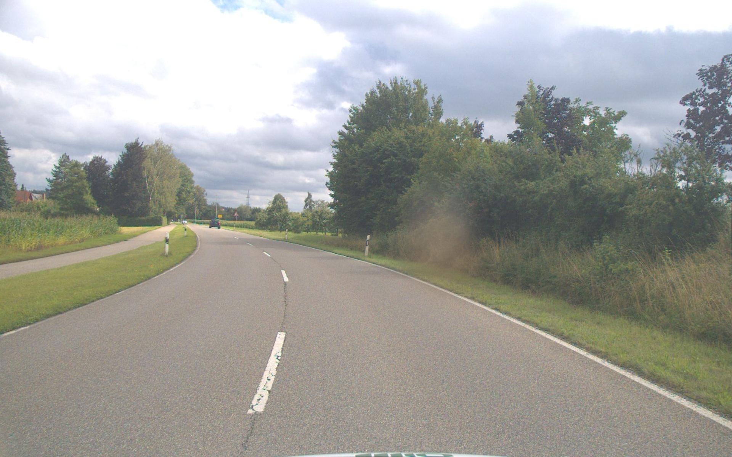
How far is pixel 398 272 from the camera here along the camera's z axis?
19.6 meters

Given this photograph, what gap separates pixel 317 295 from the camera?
1371 centimetres

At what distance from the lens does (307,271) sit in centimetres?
2024

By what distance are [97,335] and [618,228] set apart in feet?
38.8

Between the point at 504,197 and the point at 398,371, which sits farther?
the point at 504,197

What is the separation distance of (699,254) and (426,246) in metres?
14.4

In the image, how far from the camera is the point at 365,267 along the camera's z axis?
22.0 metres

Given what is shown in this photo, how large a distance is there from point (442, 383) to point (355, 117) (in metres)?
41.5

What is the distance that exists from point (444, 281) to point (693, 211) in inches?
251

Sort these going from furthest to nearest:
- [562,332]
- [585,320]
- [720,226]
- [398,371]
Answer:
[720,226]
[585,320]
[562,332]
[398,371]

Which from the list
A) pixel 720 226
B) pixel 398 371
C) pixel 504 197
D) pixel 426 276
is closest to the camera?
pixel 398 371

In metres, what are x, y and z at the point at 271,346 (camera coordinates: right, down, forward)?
(-1.31, 1.52, 8.06)

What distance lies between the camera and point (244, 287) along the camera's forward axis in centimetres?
1544

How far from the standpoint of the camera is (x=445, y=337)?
28.3 feet

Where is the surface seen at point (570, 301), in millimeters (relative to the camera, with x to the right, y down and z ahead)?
(4233, 1558, 13111)

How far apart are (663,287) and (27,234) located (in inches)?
1189

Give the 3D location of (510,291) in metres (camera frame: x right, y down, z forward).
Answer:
(3.46, 1.59, 15.33)

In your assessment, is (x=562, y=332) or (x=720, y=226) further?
(x=720, y=226)

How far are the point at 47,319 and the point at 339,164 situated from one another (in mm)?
39997

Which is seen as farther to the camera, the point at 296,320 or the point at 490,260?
the point at 490,260

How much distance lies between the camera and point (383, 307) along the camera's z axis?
11.7 metres

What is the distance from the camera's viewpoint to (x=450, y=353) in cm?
755

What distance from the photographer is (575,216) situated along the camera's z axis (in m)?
17.7
